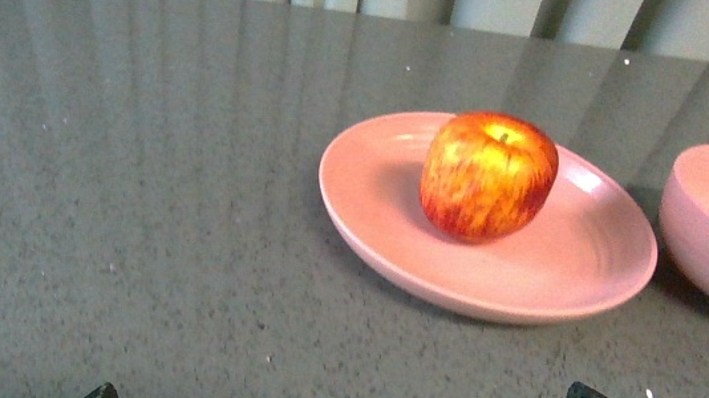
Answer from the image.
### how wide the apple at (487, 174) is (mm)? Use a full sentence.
The apple at (487, 174) is approximately 67 millimeters in width.

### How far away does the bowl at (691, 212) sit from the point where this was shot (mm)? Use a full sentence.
From where the picture was taken, the bowl at (691, 212) is about 277 millimeters away.

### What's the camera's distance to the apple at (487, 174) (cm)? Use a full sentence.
The camera sees the apple at (487, 174) at a depth of 27.0 centimeters.

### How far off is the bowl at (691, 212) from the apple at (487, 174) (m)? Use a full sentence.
The estimated distance from the bowl at (691, 212) to the apple at (487, 174) is 0.113 meters.

